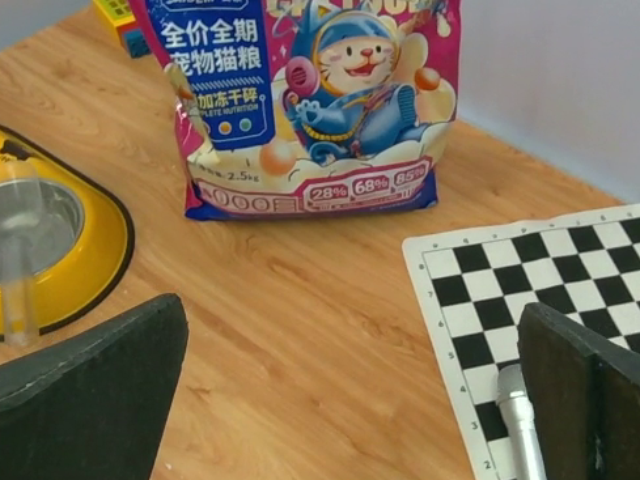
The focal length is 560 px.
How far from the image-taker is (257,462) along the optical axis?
0.509m

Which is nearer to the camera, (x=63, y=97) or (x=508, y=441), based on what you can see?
(x=508, y=441)

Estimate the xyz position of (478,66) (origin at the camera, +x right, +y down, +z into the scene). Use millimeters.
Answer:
(211, -231, 728)

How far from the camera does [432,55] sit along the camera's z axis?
524 mm

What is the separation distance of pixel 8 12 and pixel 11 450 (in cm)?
96.1

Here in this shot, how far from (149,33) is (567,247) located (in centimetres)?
50.1

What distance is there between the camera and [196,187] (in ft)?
2.058

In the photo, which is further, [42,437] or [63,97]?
[63,97]

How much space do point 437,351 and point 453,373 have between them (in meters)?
0.028

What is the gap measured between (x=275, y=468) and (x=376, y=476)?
0.090 meters

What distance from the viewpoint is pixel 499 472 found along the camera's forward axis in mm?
497

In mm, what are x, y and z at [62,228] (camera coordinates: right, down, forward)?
(-271, -12, 622)

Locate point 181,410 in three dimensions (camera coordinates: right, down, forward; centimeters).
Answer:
(-12.8, 16.0, 53.9)

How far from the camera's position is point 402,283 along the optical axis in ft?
2.030

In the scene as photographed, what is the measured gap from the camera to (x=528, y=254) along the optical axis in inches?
25.20

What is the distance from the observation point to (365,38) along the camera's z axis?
1.653 feet

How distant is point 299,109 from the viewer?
544mm

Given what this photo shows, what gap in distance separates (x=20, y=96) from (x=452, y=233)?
0.610 meters

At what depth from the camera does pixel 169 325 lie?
0.143 metres

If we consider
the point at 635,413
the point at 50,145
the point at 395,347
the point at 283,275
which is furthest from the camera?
the point at 50,145

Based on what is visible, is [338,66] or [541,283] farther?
[541,283]

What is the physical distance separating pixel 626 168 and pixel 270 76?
18.12 inches

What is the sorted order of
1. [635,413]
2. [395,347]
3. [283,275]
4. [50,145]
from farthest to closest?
1. [50,145]
2. [283,275]
3. [395,347]
4. [635,413]
